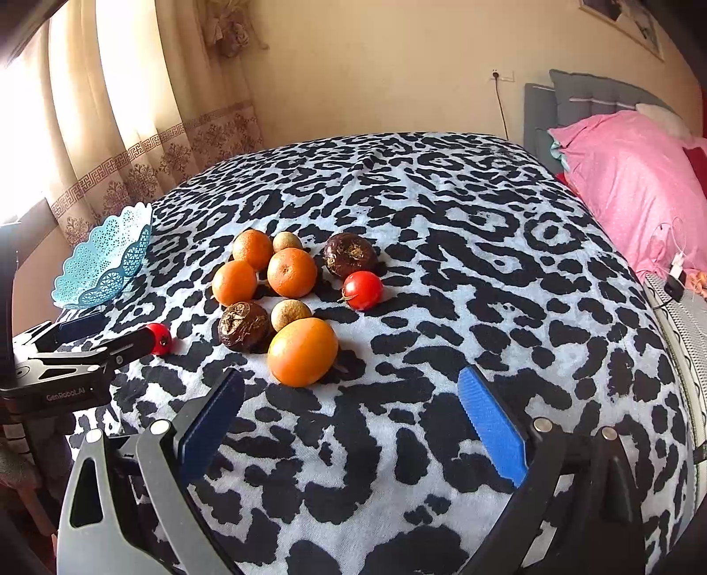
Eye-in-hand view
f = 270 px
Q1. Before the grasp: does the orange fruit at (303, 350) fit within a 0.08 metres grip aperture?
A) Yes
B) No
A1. A) Yes

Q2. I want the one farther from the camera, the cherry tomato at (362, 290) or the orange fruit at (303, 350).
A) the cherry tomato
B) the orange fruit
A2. A) the cherry tomato

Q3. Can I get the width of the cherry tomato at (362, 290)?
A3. 27 millimetres

